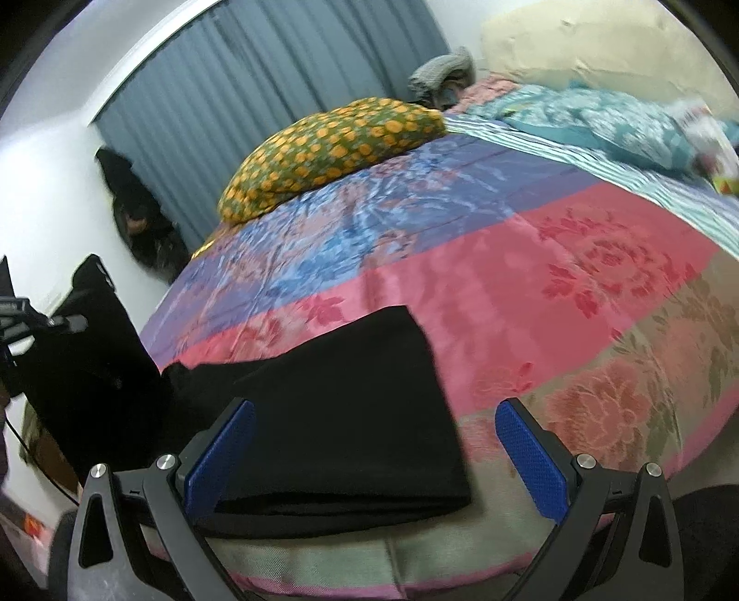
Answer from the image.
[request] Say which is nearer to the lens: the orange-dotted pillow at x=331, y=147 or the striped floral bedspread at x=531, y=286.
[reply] striped floral bedspread
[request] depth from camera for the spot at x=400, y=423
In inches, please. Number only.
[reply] 7.6
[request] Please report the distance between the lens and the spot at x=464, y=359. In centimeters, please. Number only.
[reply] 21.4
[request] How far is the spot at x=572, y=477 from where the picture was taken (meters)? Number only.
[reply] 0.054
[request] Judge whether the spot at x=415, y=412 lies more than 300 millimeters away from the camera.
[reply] nope
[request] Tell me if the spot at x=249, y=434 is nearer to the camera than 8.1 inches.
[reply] yep
